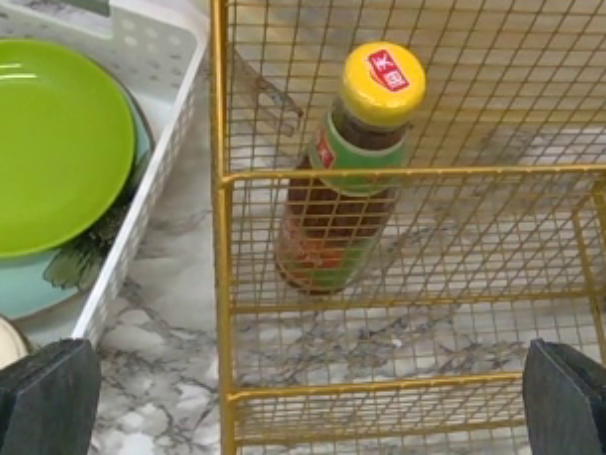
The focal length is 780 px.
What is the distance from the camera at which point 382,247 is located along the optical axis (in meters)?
0.521

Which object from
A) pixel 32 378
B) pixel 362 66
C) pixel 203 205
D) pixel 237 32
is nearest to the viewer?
pixel 32 378

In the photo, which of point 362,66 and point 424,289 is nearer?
point 362,66

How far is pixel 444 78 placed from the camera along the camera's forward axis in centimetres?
38.2

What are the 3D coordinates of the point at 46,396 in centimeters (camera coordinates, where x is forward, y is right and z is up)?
(12.4, -4.0, -2.7)

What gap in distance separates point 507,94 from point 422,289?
15.6 cm

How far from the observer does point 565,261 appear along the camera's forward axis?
53.1cm

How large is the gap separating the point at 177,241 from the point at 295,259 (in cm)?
12.0

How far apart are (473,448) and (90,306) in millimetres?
245

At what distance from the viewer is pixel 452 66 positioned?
37.3 centimetres

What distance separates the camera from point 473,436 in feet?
1.562

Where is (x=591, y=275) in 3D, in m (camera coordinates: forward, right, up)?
(0.525, 0.198, -0.033)

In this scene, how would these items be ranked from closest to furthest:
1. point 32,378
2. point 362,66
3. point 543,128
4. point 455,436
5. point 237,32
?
1. point 32,378
2. point 362,66
3. point 237,32
4. point 543,128
5. point 455,436

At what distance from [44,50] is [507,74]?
30.3 centimetres

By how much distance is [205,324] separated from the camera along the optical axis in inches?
19.25

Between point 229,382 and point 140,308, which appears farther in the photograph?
point 140,308

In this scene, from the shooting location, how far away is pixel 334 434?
46.6cm

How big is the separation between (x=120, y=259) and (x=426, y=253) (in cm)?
20.5

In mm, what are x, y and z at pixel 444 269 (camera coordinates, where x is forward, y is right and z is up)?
(520, 95, -28)

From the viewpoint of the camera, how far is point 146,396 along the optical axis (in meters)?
0.467

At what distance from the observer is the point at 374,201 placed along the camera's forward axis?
1.155ft

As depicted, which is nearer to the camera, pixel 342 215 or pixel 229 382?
pixel 229 382
